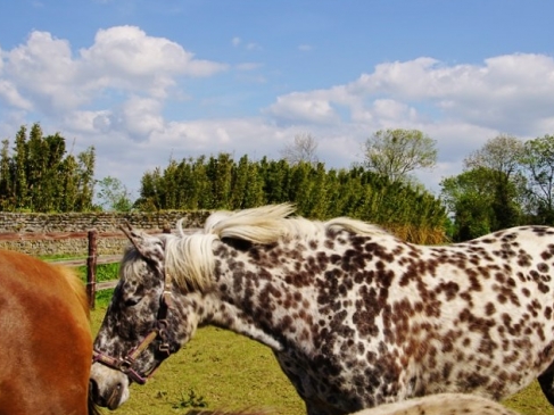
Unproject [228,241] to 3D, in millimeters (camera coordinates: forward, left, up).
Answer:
(3539, 287, -201)

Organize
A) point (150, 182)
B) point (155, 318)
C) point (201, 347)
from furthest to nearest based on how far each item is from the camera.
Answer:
point (150, 182)
point (201, 347)
point (155, 318)

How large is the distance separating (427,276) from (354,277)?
1.37 ft

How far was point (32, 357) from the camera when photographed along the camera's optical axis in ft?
9.25

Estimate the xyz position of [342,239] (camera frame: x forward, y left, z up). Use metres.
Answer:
(3.51, -0.39, -0.19)

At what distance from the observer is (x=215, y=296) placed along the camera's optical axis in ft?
11.3

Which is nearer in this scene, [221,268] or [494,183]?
[221,268]

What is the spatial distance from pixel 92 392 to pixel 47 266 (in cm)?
72

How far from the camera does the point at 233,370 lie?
777cm

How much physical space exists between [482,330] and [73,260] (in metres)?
9.70

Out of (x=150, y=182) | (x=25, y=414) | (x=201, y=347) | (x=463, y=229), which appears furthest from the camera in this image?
(x=463, y=229)

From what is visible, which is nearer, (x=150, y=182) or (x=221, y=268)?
(x=221, y=268)

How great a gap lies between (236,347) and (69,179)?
585 inches

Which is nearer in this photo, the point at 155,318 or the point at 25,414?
the point at 25,414

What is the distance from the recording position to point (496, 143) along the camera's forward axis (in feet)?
176

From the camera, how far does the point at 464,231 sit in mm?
46916

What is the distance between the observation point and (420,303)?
3245 millimetres

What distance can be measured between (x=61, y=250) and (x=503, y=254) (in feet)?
57.1

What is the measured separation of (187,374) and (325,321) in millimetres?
4816

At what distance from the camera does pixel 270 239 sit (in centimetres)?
348

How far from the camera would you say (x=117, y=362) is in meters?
3.27

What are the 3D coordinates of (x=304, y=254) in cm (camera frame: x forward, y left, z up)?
(344, -16, -27)

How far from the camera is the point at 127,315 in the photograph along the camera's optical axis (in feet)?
11.0
